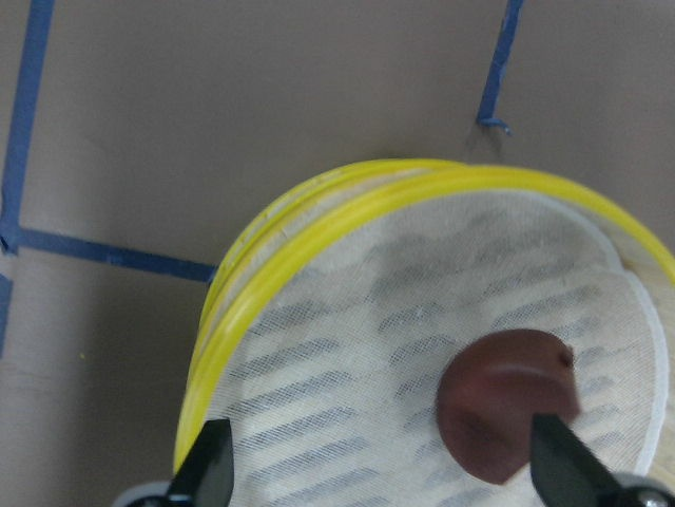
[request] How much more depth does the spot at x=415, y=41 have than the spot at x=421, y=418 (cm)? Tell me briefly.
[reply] It's 7 centimetres deeper.
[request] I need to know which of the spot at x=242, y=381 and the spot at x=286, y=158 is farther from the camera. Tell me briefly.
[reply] The farther one is the spot at x=286, y=158.
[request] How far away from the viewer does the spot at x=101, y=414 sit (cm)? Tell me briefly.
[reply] 28 centimetres, roughly.
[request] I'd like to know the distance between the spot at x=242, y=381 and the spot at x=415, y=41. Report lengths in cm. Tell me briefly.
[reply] They're about 21 centimetres apart.
